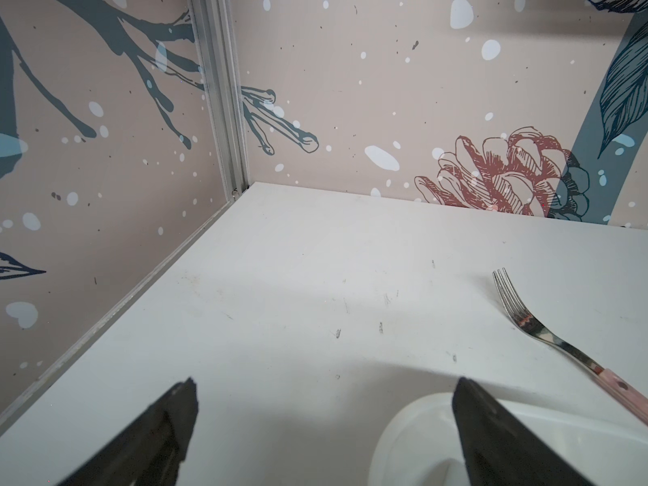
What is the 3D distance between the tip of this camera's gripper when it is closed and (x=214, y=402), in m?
0.14

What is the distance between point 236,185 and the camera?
520mm

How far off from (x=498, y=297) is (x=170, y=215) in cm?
42.6

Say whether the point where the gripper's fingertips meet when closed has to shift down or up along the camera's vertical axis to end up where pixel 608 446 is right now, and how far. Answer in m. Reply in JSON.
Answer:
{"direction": "down", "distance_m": 0.040}

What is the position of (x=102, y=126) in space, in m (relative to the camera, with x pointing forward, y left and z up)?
(0.284, 0.231, 0.114)

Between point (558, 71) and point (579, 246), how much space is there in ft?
0.73

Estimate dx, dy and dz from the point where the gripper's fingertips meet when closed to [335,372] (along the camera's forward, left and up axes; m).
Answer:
(0.120, -0.008, -0.047)

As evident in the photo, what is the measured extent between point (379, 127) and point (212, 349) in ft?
1.27

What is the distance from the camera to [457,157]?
1.453ft

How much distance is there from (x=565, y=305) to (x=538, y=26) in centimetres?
33.5

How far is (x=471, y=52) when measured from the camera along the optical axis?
37.6 cm

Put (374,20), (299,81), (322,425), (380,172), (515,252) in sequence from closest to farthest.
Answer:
(322,425) → (515,252) → (374,20) → (299,81) → (380,172)

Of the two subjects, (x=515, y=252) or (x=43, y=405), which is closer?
(x=43, y=405)

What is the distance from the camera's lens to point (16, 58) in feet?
0.70

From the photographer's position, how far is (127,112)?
1.013 ft

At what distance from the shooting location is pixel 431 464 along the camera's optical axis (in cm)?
15.4

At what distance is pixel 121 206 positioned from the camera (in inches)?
12.47

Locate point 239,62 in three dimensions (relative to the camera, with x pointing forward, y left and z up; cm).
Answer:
(44.1, 13.7, 27.7)

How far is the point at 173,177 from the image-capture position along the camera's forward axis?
390 millimetres

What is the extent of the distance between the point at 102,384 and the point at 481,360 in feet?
0.97

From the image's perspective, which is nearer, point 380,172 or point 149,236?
point 149,236

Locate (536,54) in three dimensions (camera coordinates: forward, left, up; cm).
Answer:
(36.3, -28.8, 24.0)

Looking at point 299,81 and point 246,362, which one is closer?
point 246,362

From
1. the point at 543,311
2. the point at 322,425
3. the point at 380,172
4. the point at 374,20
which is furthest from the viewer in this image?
the point at 380,172

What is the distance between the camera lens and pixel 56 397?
200 millimetres

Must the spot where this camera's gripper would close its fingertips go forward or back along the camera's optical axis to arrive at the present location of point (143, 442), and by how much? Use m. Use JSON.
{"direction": "back", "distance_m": 0.026}

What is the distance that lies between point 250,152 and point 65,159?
290mm
